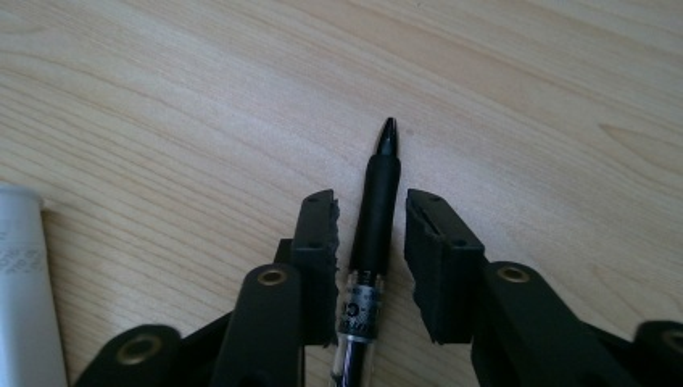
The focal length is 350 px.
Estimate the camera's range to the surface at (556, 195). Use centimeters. 13 centimeters
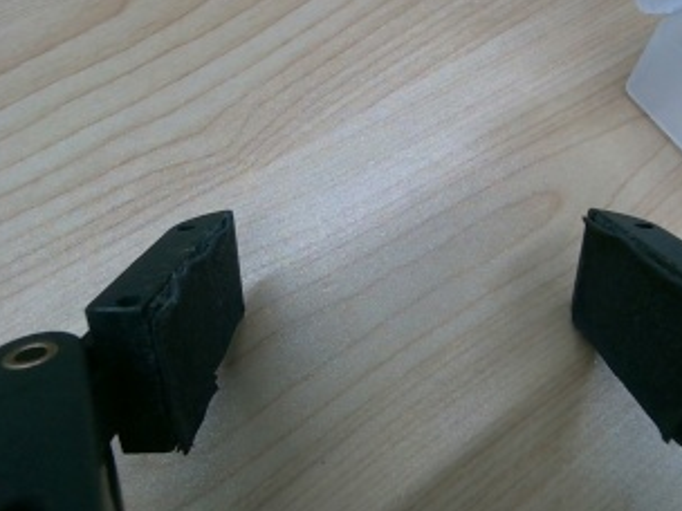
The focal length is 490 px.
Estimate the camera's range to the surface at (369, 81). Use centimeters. 13 centimeters
